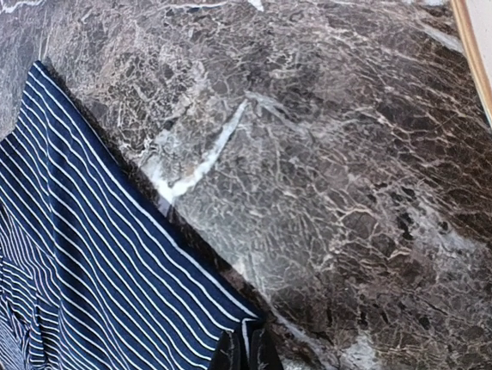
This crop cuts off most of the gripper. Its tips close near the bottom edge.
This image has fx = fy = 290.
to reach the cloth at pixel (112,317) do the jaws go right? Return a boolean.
false

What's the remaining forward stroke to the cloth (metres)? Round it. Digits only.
0.03

